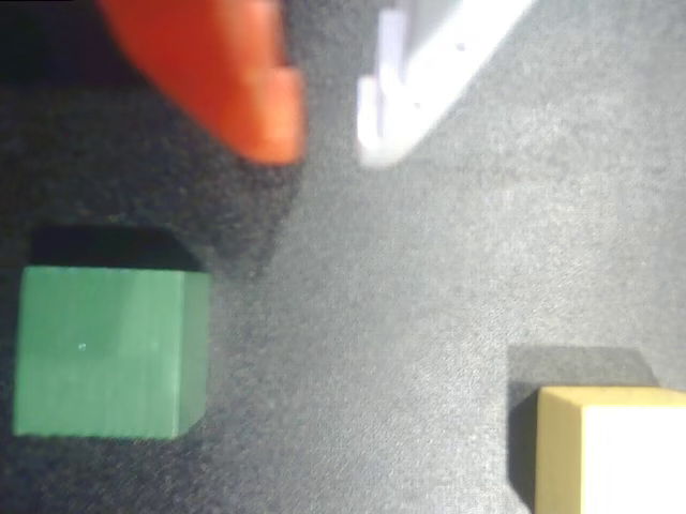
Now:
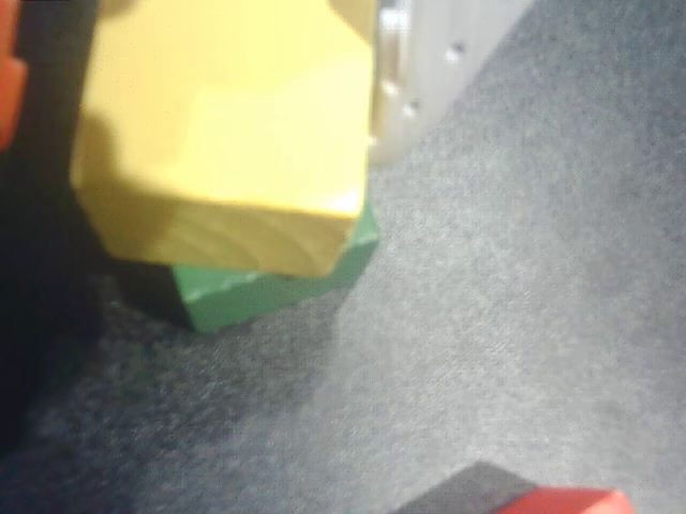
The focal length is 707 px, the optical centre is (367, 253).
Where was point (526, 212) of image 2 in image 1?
[409, 293]
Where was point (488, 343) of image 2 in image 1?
[355, 372]
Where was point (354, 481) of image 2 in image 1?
[242, 437]
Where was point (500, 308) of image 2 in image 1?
[370, 352]
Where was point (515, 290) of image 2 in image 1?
[383, 343]
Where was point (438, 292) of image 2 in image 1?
[334, 328]
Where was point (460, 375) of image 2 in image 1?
[330, 387]
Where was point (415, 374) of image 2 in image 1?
[302, 378]
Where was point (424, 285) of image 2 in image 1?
[326, 320]
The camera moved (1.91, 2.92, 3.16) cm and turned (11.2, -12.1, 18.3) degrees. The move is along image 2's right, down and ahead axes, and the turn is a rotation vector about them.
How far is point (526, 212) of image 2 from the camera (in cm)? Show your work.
Match in image 1: (409, 293)
Lens distortion: small
Without the rotation = (409, 293) rotated by (-11.2, 12.1, -18.3) degrees = (599, 396)
Shift in y = 396 - 212 = 184 px
Pixels from centre = 396 - 253 = 143 px
Depth = (focal length × move down - pixels from centre × move ahead) / shift = (707 × 2.92 - 143 × 3.16) / 184 = (2064.44 - 451.88) / 184 = 1612.56 / 184 = 8.8 cm
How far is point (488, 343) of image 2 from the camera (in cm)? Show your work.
Match in image 1: (355, 372)
Lens distortion: small
Without the rotation = (355, 372) rotated by (-11.2, 12.1, -18.3) degrees = (572, 497)
Shift in y = 497 - 343 = 154 px
Pixels from centre = 497 - 253 = 244 px
Depth = (focal length × move down - pixels from centre × move ahead) / shift = (707 × 2.92 - 244 × 3.16) / 154 = (2064.44 - 771.04) / 154 = 1293.4 / 154 = 8.4 cm
